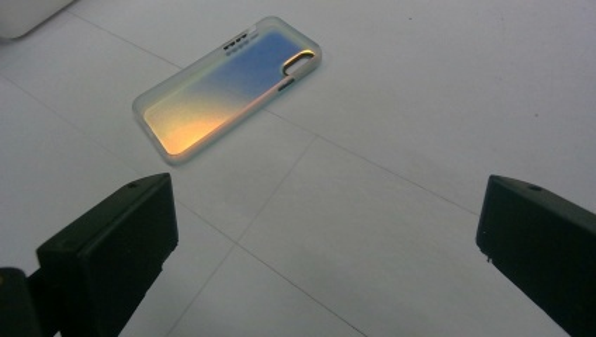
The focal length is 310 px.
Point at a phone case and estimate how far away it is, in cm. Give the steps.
Location: (225, 87)
Endpoints: (149, 137), (300, 32)
Span in pixels = √((300 − 149)² + (137 − 32)²) = 184 px
Actual span ≈ 15.5 cm
Depth = focal length × actual span ÷ span in pixels = 310 × 15.5 ÷ 184 = 26.1 cm
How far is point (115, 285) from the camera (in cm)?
6.5
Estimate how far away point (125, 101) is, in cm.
25.6
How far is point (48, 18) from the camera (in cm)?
32.2
